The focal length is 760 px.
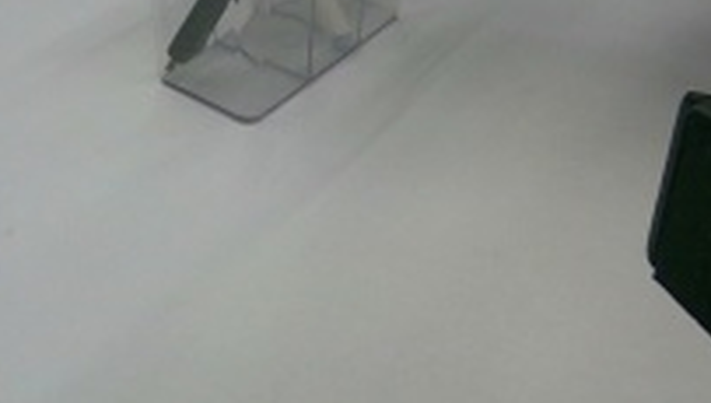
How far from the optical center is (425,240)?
287 millimetres

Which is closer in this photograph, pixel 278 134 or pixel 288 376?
pixel 288 376

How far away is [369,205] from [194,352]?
93mm

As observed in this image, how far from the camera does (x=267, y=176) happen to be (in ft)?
1.008

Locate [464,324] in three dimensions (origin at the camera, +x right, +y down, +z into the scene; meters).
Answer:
(0.035, 0.040, 0.259)

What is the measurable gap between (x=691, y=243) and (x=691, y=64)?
0.323 metres

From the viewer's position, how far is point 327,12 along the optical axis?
0.341m

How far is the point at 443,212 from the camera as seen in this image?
0.298 meters

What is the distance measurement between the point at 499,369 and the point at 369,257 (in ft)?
0.195

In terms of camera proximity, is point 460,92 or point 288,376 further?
point 460,92

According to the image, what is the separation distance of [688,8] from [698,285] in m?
0.376

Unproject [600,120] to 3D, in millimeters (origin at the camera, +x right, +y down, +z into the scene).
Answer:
(107, -36, 349)

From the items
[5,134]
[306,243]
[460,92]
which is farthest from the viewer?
[460,92]

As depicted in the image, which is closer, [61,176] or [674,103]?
[61,176]

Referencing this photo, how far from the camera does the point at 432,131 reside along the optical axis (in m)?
0.336

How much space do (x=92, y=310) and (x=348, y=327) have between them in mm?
86

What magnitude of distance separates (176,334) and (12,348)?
53 mm

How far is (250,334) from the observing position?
0.819ft

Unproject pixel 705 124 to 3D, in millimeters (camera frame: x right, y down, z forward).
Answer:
(40, -9, 92)

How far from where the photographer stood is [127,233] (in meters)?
0.279

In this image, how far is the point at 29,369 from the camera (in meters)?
0.231

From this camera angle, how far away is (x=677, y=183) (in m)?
0.098

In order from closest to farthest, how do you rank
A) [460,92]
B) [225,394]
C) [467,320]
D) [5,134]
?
[225,394] → [467,320] → [5,134] → [460,92]
